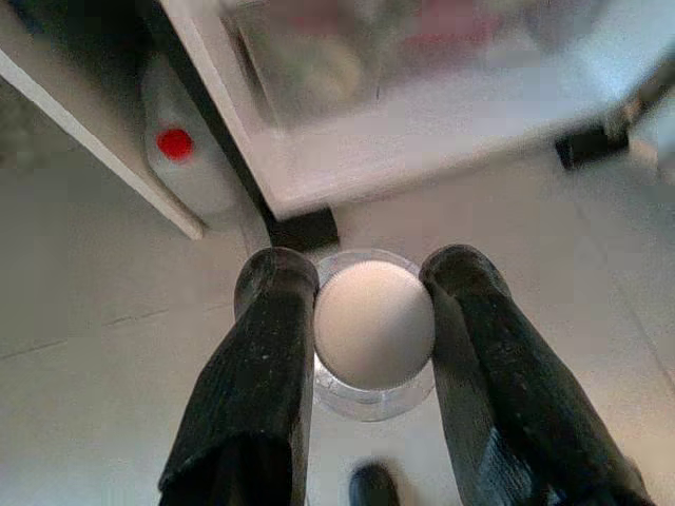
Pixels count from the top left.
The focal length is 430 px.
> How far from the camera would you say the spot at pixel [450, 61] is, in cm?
66.0 cm.
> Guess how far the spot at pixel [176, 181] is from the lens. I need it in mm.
567 mm.
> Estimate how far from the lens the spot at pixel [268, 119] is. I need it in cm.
63.6 cm.
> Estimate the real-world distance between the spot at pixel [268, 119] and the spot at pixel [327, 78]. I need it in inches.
4.1 in.
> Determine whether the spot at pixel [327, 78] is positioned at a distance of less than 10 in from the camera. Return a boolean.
False
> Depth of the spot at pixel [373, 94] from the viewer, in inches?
26.3 in.
